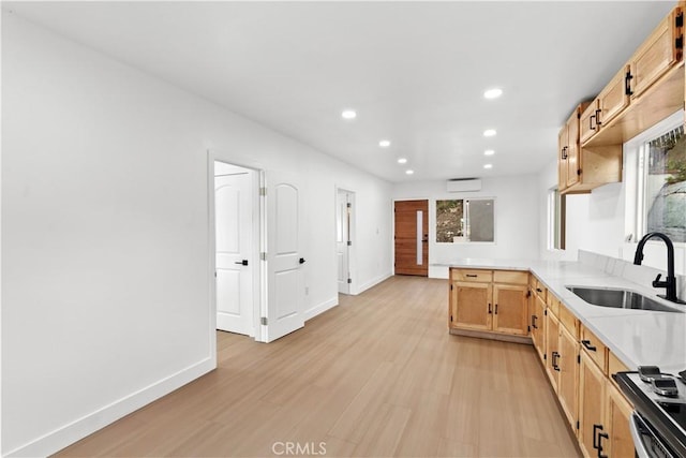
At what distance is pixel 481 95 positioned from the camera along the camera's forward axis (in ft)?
9.32

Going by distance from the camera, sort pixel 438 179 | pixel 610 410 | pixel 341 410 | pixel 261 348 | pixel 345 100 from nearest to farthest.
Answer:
pixel 610 410
pixel 341 410
pixel 345 100
pixel 261 348
pixel 438 179

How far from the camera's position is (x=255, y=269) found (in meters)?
3.73

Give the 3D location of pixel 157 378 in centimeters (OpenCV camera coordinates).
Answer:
(-145, 116, 251)

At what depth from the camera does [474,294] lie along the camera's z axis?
3.83 meters

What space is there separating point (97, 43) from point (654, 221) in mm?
4142

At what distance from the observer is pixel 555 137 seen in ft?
13.7

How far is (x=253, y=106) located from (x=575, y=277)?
3.32 m

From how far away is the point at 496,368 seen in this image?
305 cm

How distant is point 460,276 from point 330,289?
2149 millimetres

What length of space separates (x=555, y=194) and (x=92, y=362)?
275 inches

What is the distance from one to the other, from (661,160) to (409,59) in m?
2.04

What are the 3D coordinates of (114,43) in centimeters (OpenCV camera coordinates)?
(-146, -118, 206)

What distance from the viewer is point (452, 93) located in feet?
9.18

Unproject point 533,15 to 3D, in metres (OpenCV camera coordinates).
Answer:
(1.03, -1.16, 1.75)

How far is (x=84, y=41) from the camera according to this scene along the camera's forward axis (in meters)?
2.04

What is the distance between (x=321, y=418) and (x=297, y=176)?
2.85 m

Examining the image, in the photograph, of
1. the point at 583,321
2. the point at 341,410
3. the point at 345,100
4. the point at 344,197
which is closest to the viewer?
the point at 583,321

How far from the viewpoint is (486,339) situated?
3.83 meters

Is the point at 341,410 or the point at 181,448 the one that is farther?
the point at 341,410

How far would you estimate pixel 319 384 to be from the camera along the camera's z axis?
2.75m

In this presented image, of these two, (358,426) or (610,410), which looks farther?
(358,426)

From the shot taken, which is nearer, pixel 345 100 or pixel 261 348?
pixel 345 100
